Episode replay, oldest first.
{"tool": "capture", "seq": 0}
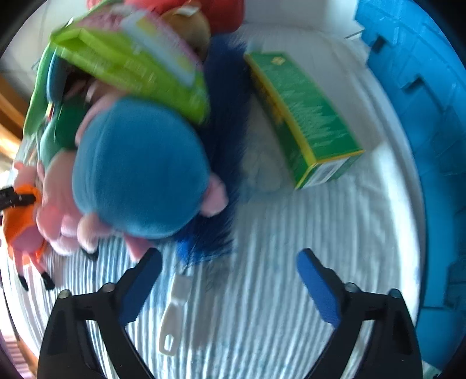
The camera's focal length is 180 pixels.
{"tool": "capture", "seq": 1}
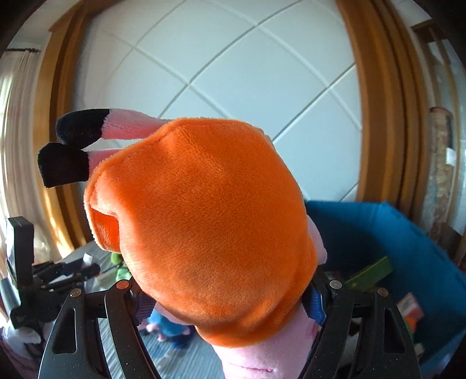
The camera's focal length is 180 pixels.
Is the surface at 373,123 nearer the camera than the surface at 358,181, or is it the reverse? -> That would be the surface at 373,123.
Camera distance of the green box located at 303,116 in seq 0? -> It's roughly 5.2 inches from the lens.
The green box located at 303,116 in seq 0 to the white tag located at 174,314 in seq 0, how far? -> My estimate is 8.1 inches.
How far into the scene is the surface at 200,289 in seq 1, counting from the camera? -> Looks like 2.7 inches.
